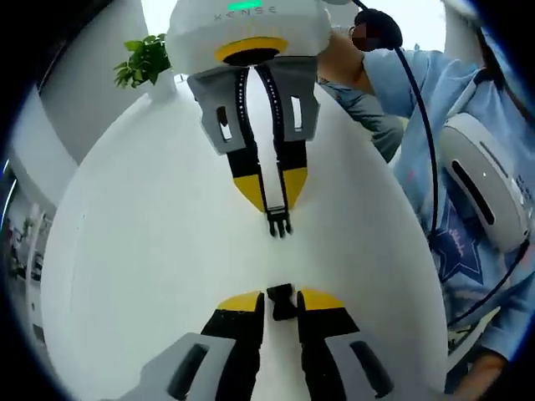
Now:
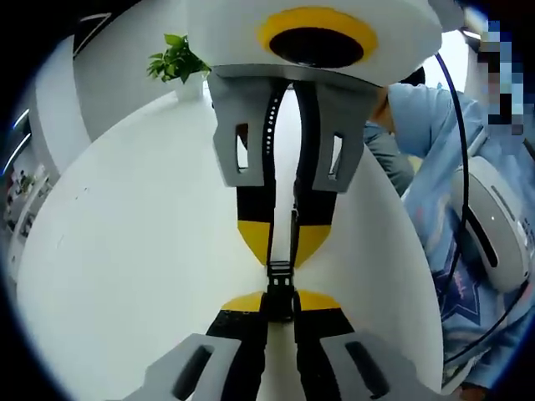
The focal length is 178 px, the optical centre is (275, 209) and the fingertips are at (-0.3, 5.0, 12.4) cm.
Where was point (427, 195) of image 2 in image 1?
[416, 157]
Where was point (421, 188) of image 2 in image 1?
[408, 150]
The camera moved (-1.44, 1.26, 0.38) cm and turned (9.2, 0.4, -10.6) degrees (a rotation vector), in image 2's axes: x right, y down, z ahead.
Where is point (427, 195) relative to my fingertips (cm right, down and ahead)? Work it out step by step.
In image 1: (416, 157)
Lens distortion: too large to triangulate
Depth ≈ 18.2 cm
Right of the camera ≈ 21.5 cm
Down from the camera ≈ -2.1 cm
From the fingertips = (right, down, depth) - fingertips = (21.5, -2.1, 18.2) - (-0.3, 5.0, 12.4) = (21.8, -7.1, 5.8) cm
Between the fingers? no
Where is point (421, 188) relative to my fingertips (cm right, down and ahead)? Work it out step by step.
In image 1: (408, 150)
Lens distortion: too large to triangulate
Depth ≈ 19.9 cm
Right of the camera ≈ 22.0 cm
Down from the camera ≈ -3.3 cm
From the fingertips = (right, down, depth) - fingertips = (22.0, -3.3, 19.9) - (-0.3, 5.0, 12.4) = (22.3, -8.3, 7.5) cm
Between the fingers? no
